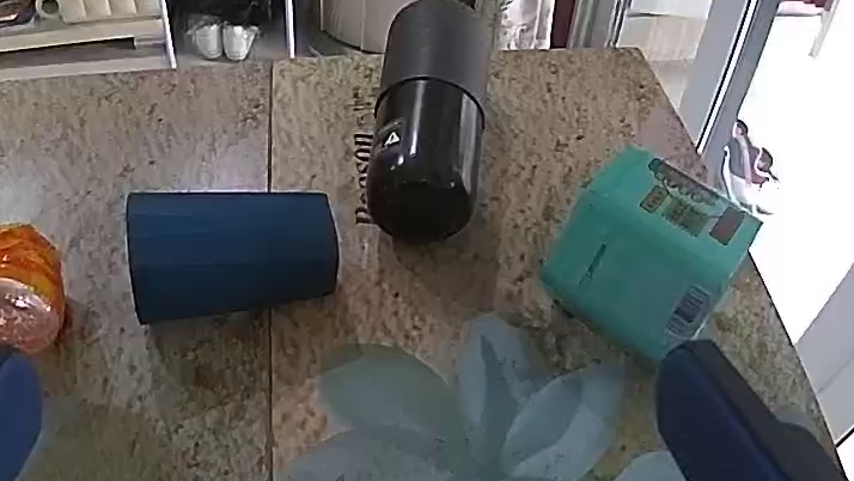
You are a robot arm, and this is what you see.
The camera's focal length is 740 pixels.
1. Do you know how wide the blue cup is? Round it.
6 cm
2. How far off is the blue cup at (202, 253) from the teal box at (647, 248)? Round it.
23 cm
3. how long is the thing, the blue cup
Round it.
11 cm
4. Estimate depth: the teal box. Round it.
34 cm
